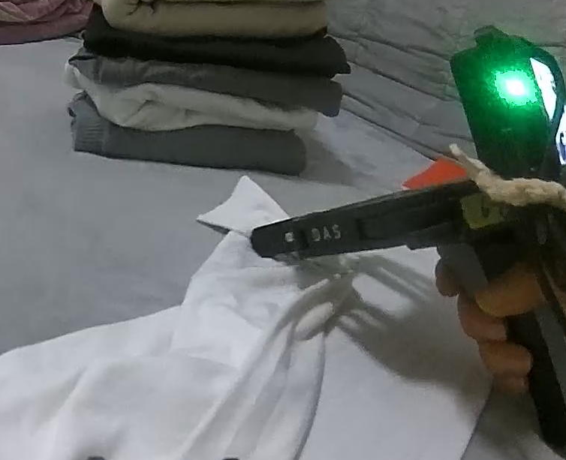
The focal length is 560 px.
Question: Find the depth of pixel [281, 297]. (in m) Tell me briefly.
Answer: Around 0.269 m.

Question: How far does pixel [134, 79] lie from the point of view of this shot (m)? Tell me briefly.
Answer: Somewhere near 0.415 m.

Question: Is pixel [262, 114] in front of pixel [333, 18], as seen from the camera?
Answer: yes

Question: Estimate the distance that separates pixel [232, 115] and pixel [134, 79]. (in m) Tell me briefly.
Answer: Estimated: 0.090 m.

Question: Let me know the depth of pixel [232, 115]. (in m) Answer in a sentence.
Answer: I'd say 0.468 m.

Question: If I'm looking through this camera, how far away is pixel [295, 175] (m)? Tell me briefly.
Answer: 0.513 m from the camera.

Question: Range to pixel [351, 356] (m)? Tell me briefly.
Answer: Somewhere near 0.260 m.

